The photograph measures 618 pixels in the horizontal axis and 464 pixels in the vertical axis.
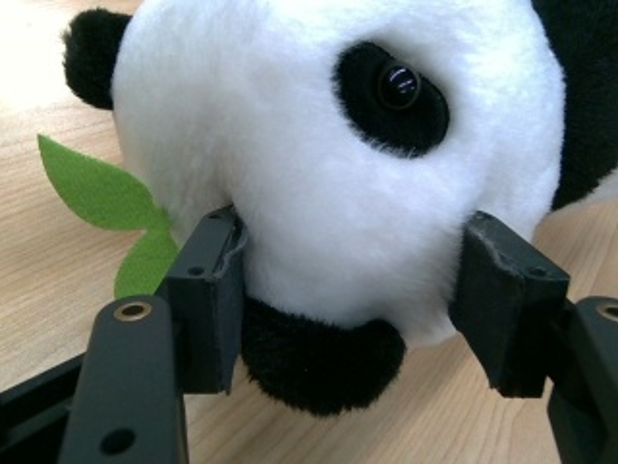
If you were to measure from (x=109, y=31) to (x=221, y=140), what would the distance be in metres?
0.046

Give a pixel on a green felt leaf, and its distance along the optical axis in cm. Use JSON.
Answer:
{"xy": [101, 198], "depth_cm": 12.3}

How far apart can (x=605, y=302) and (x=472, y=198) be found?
0.102 feet

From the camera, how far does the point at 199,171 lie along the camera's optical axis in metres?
0.101

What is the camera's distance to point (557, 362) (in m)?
0.069

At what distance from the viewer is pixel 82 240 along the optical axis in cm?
14.7

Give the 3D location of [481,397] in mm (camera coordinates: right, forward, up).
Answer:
(63, 152, -60)

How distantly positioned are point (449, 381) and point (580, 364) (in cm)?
9.8

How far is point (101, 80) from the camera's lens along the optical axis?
114 mm

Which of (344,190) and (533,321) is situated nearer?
(533,321)

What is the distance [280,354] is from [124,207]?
0.068m

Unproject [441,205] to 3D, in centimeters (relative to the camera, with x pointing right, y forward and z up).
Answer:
(2.7, 8.6, 0.5)

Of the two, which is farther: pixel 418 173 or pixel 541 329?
pixel 418 173

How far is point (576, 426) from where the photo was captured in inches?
2.47

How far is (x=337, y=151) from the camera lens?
93 mm

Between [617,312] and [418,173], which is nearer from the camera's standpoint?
[617,312]

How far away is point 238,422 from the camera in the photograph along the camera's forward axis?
0.127m

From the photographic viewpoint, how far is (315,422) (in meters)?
0.133
